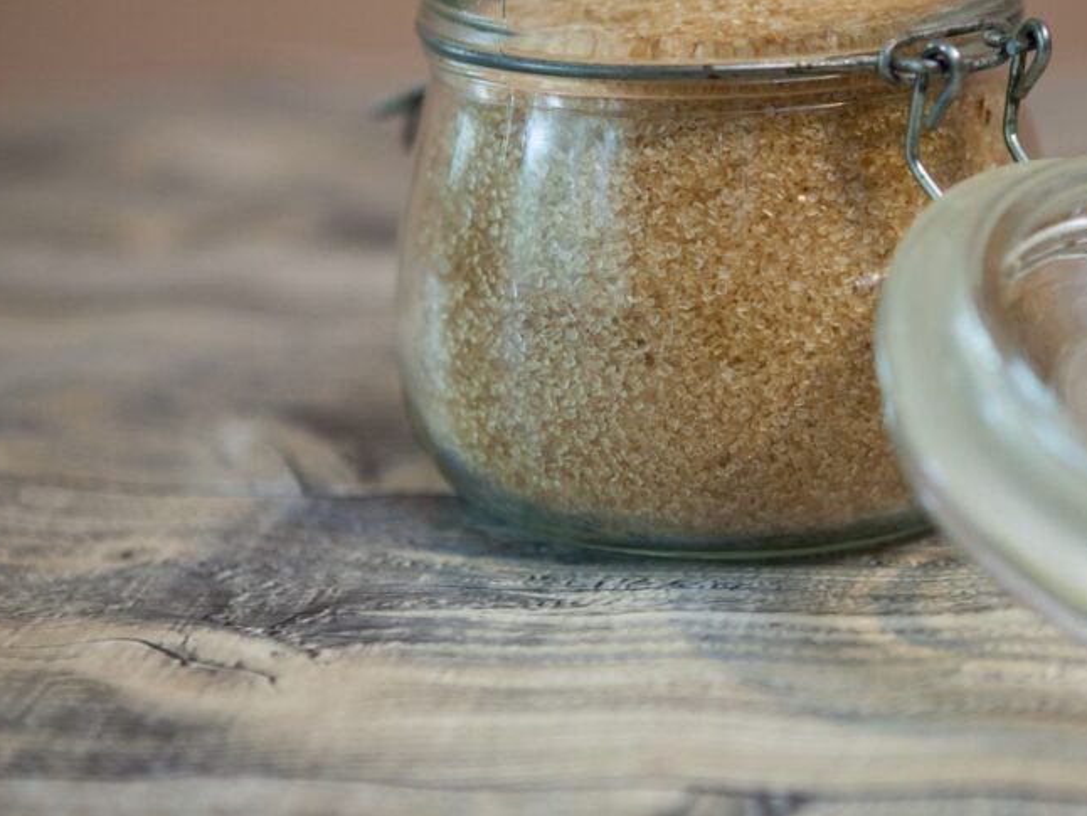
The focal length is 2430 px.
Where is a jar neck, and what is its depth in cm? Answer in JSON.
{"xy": [709, 19], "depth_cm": 37.3}
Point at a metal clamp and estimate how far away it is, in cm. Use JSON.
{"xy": [951, 71], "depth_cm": 37.2}
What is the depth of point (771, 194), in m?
0.376
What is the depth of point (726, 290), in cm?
37.5
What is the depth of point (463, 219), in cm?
39.6
